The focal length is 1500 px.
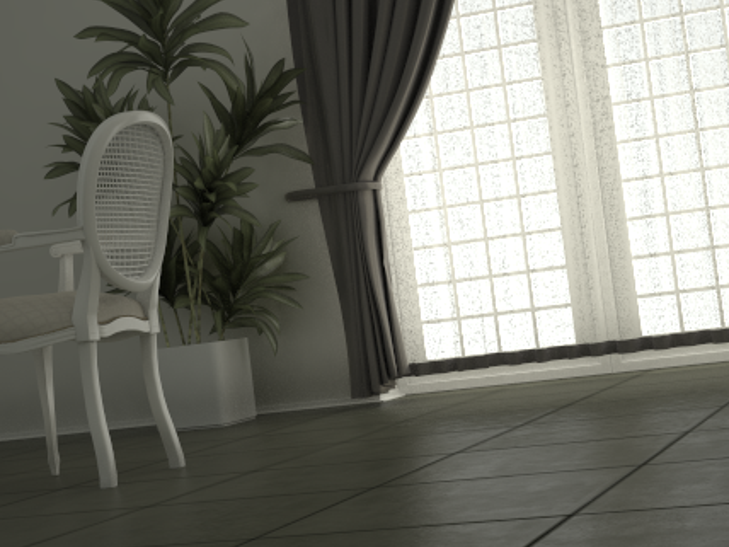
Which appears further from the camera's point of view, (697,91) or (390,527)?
(697,91)

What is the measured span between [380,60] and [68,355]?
217 centimetres

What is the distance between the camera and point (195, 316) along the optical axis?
642 centimetres

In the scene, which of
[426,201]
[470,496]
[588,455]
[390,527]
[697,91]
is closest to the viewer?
[390,527]

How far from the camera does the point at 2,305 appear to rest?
438 centimetres

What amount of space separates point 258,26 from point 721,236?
2309 millimetres

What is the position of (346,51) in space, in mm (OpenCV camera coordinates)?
(-75, -945, 6403)

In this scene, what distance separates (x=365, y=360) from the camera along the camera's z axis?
6391 millimetres

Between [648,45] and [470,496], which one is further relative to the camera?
[648,45]

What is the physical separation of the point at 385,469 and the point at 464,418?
135cm

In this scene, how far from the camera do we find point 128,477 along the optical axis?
4.47m

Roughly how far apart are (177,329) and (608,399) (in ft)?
8.45

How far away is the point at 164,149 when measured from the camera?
4.59 metres

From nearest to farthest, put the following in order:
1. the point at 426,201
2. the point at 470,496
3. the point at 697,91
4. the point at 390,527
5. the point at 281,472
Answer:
the point at 390,527
the point at 470,496
the point at 281,472
the point at 697,91
the point at 426,201

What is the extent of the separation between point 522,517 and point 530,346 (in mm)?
3746

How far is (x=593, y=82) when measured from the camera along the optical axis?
6.19 meters

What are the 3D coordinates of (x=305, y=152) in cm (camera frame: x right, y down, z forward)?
(-26, -54, 677)

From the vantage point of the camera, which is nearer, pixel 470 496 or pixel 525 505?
pixel 525 505

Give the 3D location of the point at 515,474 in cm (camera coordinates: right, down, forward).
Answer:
(33, 44, 332)

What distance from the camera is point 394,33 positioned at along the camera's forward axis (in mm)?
6297

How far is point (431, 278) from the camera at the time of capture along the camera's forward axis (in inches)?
255

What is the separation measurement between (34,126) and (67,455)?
6.99 ft

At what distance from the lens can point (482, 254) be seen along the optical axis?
6.44m
